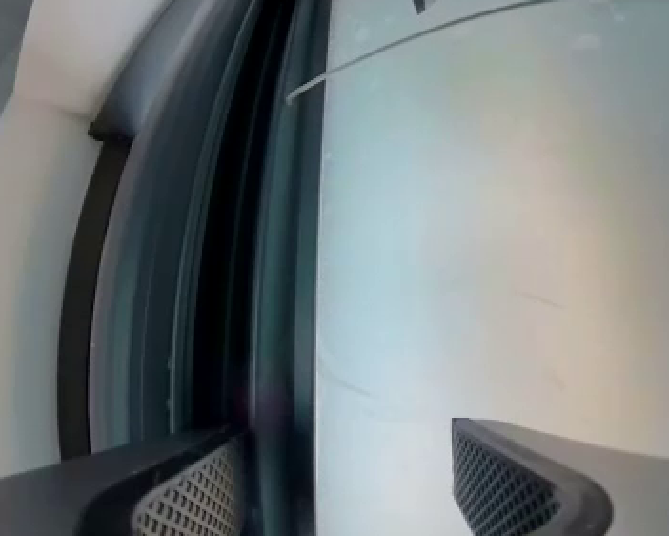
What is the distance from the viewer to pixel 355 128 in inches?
8.05

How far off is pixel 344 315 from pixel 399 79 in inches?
7.23

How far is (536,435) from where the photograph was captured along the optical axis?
59 mm

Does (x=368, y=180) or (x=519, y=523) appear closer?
(x=519, y=523)

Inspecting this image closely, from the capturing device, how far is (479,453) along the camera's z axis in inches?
2.66

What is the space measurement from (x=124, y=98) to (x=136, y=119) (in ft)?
0.229

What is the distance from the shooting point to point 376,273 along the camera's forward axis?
0.164 metres

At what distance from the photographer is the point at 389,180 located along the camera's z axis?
0.586ft

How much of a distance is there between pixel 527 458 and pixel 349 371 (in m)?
0.108

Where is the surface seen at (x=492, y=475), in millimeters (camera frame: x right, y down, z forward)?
(43, 57, 61)

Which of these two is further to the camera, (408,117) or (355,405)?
(408,117)

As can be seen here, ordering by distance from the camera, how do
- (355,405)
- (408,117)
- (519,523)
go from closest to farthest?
(519,523) < (355,405) < (408,117)

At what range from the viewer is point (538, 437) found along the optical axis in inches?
2.27

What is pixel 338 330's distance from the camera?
0.164 meters

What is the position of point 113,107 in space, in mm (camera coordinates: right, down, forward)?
(-535, -393, 566)

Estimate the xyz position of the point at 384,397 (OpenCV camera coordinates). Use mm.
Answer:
(26, 68, 140)

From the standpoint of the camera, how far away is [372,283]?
163 millimetres

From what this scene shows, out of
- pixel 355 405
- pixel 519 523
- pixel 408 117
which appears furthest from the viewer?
pixel 408 117

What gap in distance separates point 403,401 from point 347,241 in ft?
0.328

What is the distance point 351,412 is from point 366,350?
3.6 cm

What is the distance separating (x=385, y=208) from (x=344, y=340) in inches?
3.29

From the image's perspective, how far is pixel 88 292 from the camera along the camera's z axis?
0.571 m
